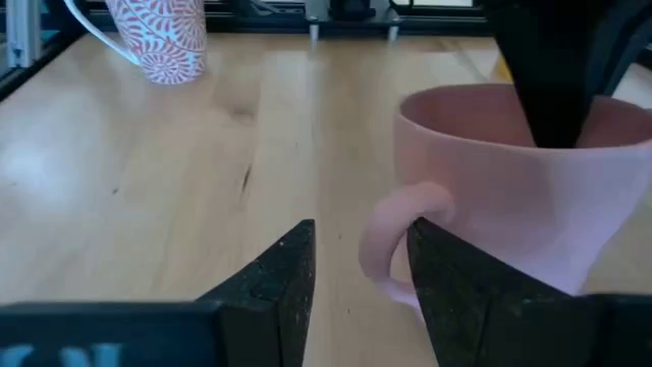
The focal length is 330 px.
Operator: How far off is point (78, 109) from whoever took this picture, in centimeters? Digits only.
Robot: 29.7
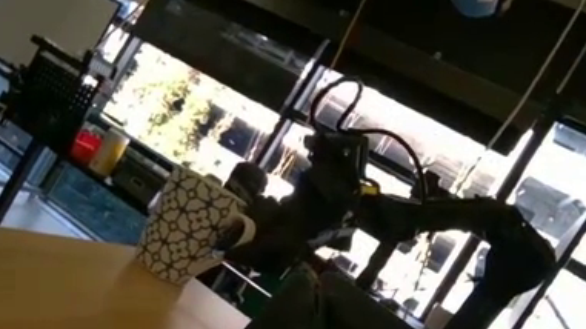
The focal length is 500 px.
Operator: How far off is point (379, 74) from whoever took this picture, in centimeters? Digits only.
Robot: 327.4
